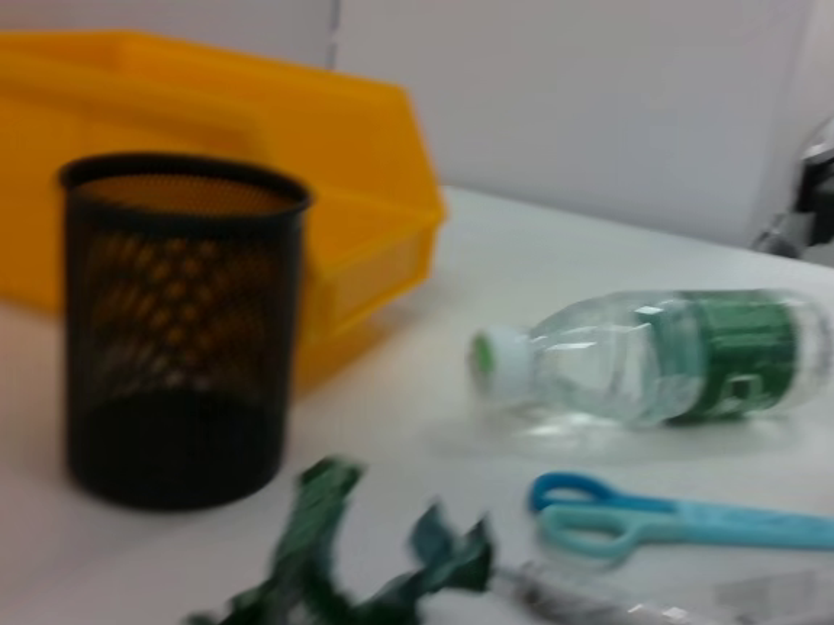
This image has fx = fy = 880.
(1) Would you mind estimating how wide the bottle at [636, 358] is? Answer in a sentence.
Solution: It measures about 5.8 centimetres.
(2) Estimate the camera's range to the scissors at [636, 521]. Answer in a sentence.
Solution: The camera is 31.6 centimetres from the scissors at [636, 521].
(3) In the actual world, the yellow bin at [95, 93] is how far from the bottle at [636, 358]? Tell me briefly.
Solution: 24.9 centimetres
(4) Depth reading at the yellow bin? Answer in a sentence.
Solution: It's 36.6 centimetres away.
